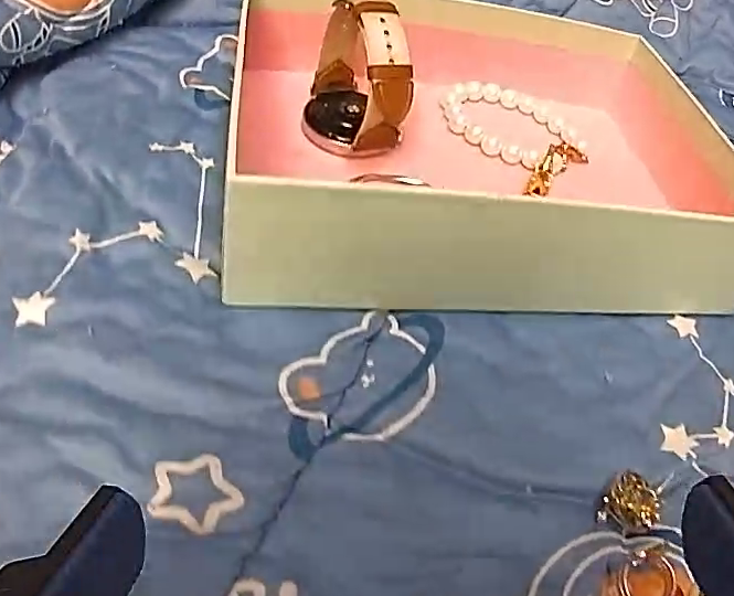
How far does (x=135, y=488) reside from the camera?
0.15 metres

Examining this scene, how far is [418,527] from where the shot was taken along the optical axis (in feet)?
0.54

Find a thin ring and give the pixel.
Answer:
(644, 581)

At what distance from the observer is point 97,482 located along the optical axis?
151 mm

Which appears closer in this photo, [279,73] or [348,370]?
[348,370]

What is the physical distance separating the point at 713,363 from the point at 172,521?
19.1 cm

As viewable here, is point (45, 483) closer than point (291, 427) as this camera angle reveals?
Yes

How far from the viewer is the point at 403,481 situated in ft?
0.57

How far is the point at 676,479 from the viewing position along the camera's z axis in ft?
0.62

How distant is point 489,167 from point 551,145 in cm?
4.1

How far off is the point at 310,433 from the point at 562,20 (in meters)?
0.23

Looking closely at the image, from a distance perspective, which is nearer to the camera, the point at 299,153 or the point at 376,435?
the point at 376,435

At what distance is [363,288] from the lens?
0.21 metres

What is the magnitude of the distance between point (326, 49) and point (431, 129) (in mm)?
59

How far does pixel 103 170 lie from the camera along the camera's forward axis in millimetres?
226

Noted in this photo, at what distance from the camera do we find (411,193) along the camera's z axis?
0.18m

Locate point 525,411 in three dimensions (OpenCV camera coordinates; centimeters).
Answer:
(4.7, 3.4, 19.7)

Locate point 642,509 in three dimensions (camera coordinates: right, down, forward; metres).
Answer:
(0.078, 0.061, 0.176)
